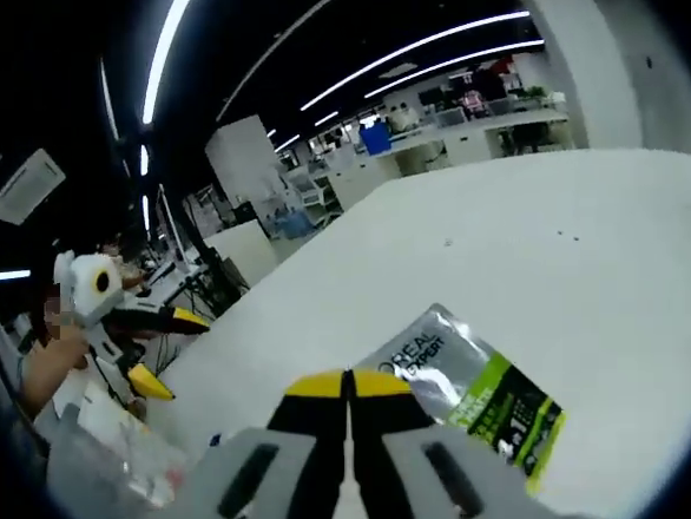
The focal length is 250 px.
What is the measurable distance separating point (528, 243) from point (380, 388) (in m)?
0.341

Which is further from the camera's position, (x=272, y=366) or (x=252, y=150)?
(x=252, y=150)

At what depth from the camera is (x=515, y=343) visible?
0.620 ft

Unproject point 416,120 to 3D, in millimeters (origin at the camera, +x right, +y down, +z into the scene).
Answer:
(1341, -2640, 4047)

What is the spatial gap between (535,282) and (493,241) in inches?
4.96

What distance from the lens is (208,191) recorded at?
435.0cm

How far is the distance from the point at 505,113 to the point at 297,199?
10.309 feet

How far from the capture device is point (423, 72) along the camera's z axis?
12.520 feet

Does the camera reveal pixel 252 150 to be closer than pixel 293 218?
No

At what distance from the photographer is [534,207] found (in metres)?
0.360

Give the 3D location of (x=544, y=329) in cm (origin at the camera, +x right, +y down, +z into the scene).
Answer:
(19.6, 7.0, 18.0)

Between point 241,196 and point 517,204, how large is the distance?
441.7 centimetres

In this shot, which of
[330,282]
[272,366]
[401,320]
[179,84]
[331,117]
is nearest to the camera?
[401,320]

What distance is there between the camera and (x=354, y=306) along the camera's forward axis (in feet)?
1.231

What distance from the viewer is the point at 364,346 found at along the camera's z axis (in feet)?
0.953

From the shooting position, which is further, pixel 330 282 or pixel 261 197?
pixel 261 197

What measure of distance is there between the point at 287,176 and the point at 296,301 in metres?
3.400

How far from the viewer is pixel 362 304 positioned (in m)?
0.368

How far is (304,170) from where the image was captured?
10.858ft

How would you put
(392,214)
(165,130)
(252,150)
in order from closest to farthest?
(392,214), (165,130), (252,150)

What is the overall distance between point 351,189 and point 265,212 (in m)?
2.053

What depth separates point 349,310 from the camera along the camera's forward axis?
1.213ft

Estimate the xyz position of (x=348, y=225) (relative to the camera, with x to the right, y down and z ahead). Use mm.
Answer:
(8, -99, 729)
